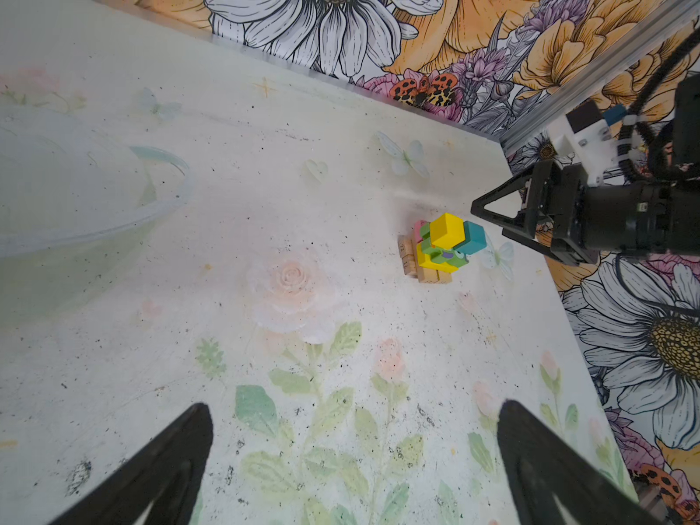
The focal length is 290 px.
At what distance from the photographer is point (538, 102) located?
0.67m

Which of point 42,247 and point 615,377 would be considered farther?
point 615,377

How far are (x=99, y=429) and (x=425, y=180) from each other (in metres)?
0.50

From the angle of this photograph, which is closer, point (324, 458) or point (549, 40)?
point (324, 458)

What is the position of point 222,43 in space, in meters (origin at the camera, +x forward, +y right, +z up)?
(0.420, -0.183, 0.294)

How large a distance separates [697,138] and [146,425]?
462 mm

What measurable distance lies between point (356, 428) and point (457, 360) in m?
0.18

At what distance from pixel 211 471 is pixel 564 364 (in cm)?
57.4

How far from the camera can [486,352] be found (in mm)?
448

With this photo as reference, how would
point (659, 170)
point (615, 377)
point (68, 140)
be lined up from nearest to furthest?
point (659, 170), point (68, 140), point (615, 377)

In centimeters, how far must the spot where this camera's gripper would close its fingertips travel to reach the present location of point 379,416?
26.6

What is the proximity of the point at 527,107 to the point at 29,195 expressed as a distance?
0.87 metres

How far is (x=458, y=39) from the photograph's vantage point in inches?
19.70

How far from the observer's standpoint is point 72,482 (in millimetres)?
216

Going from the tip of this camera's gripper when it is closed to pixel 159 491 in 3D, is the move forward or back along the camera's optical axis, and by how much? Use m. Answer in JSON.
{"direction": "back", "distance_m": 0.023}

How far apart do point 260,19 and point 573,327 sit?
81.7 centimetres

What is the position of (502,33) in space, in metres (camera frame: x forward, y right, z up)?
(0.501, 0.270, 0.378)

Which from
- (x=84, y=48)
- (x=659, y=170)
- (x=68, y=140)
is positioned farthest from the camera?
(x=84, y=48)

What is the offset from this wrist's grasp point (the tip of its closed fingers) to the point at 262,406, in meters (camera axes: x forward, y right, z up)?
(0.189, -0.084, -0.079)

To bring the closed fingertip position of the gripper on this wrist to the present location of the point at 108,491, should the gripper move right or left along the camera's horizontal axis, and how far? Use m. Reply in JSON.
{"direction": "left", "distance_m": 0.051}

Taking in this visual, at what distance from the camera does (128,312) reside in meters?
0.26

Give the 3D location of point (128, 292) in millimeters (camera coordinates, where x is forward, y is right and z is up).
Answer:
(267, -195, -25)

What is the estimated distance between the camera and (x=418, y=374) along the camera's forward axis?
377 millimetres

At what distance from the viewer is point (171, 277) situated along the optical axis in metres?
0.29

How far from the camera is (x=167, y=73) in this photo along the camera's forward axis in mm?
357

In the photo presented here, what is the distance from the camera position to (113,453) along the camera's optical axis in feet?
0.75

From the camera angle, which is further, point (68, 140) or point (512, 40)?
point (512, 40)
